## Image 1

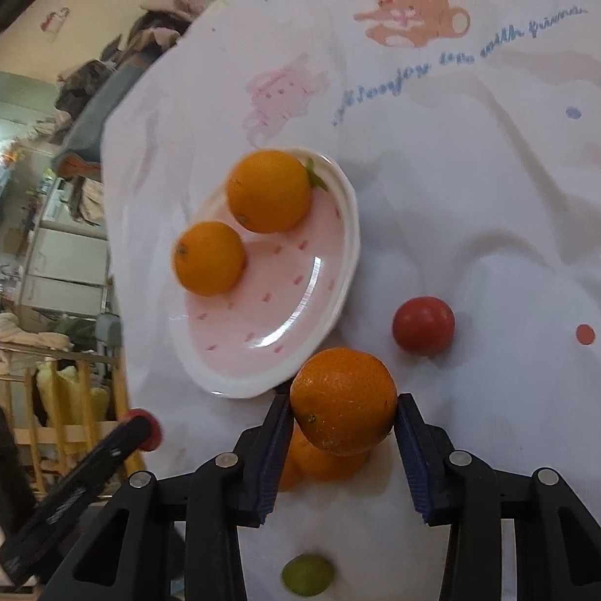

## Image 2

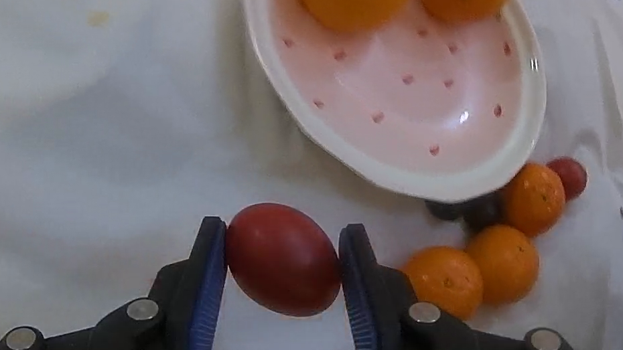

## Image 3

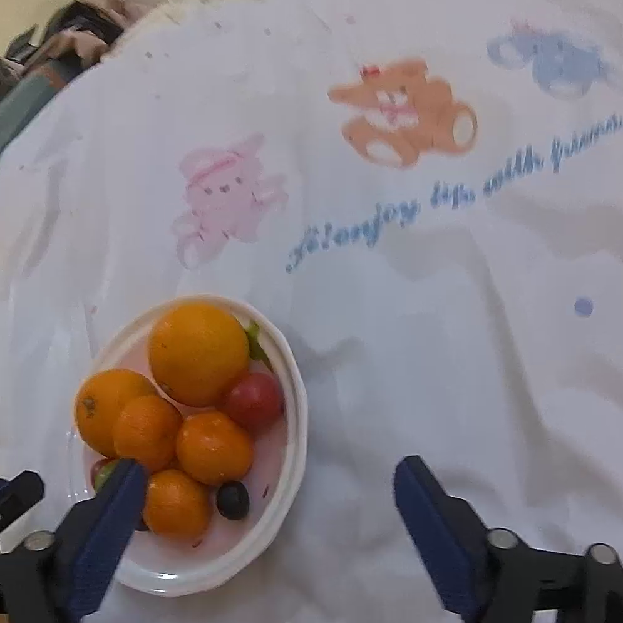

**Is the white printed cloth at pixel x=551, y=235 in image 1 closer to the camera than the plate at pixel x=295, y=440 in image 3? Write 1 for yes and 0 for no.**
1

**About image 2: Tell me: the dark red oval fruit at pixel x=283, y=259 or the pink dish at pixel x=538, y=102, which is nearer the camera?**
the dark red oval fruit

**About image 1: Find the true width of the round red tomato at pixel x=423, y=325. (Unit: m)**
0.030 m

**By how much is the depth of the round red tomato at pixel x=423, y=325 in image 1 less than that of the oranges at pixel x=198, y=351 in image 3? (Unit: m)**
0.069 m

